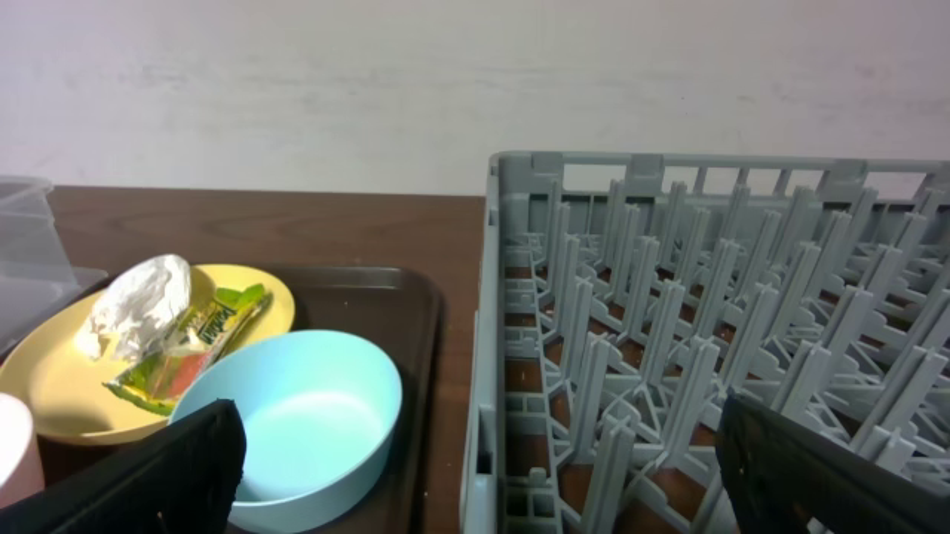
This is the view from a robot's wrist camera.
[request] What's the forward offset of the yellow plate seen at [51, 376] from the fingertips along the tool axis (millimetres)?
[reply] 192 millimetres
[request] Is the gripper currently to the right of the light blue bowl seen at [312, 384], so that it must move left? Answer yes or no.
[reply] yes
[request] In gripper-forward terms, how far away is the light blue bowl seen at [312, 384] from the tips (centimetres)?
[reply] 17.4 centimetres
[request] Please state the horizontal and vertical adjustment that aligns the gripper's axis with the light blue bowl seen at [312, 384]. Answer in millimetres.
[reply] left: 102 millimetres / down: 126 millimetres
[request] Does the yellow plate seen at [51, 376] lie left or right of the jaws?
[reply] left
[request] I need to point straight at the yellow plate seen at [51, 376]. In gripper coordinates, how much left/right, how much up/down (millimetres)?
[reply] left: 289 millimetres / down: 134 millimetres
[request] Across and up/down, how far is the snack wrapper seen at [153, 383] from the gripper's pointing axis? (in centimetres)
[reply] left: 20.5 centimetres / down: 12.6 centimetres
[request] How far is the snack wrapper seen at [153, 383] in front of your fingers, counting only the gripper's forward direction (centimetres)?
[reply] 17.4 centimetres
